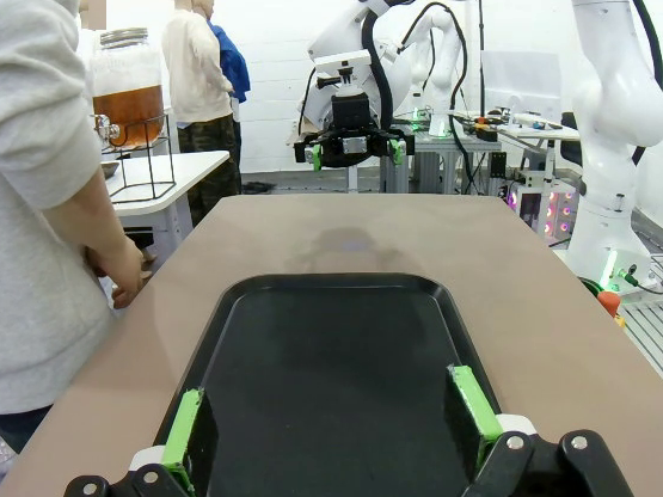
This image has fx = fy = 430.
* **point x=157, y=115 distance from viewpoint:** 0.85 metres
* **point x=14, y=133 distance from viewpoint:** 0.27 metres
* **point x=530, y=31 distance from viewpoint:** 3.40 metres
